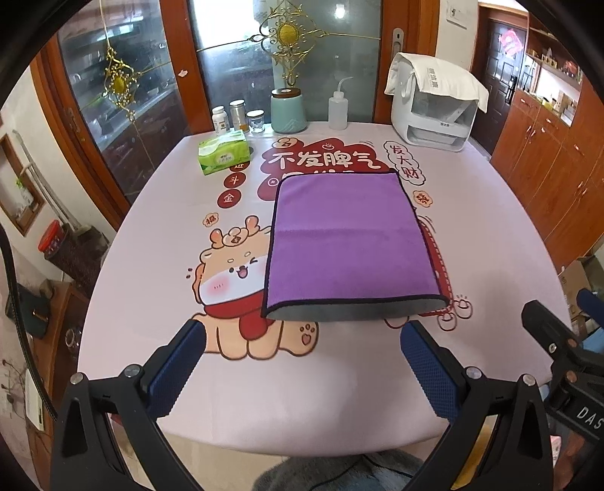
Work out how far the teal canister at column 288, row 110 is from the camera's viewpoint. Measure in inches. Tell me briefly.
Looks like 23.1 inches.
Please tell me the depth of the purple towel at column 347, row 238 as seen from the camera. Measure in inches. Tell me briefly.
I'd estimate 16.0 inches.
The white appliance at column 434, row 113 vs the table at column 491, row 234: is the first one farther from the camera?
Yep
Looking at this photo, what's the depth of the surface at column 316, row 369 in inches? Tell me briefly.
Roughly 11.3 inches from the viewpoint.
what's the real distance the teal canister at column 288, row 110 to the table at column 491, row 234
Measure in inches. Tell me briefly.
roughly 25.0 inches
How far do you reckon the purple towel at column 347, row 238 is from the green tissue pack at column 224, row 152 in inches? Tell me briefly.
It's about 14.7 inches.
For the log: distance between the white appliance at column 434, row 113 and the squeeze bottle at column 338, row 110 in inches? Tell me briefly.
About 11.8 inches.
Which of the squeeze bottle at column 338, row 110 and the green tissue pack at column 224, row 152 is the camera farther from? Tell me briefly.
The squeeze bottle is deeper.
